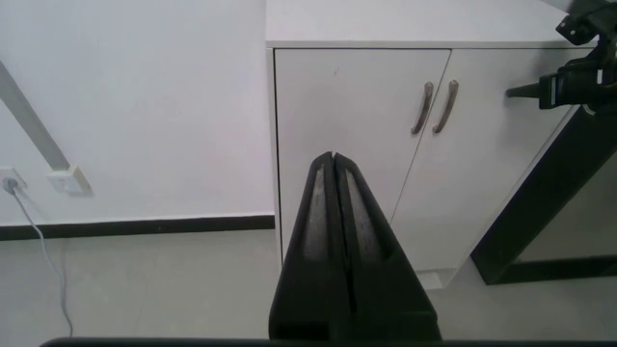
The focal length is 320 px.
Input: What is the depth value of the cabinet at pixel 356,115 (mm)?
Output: Roughly 502mm
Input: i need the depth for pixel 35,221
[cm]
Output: Roughly 102.7cm
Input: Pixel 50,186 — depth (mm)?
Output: Roughly 929mm
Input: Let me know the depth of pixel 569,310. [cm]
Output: Roughly 101.6cm
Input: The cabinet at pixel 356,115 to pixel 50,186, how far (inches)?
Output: Roughly 37.3in
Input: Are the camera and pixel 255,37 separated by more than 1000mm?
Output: No
